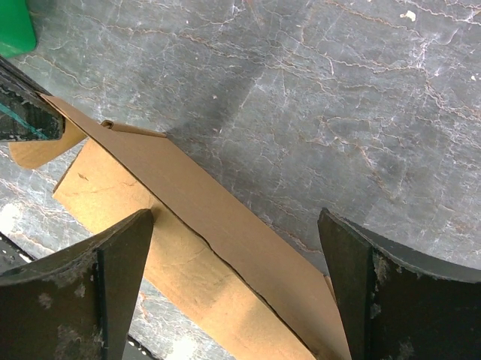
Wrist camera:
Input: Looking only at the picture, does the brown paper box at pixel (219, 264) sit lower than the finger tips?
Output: yes
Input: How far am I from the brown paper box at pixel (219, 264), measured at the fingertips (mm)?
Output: 25
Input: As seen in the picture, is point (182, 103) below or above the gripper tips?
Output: above
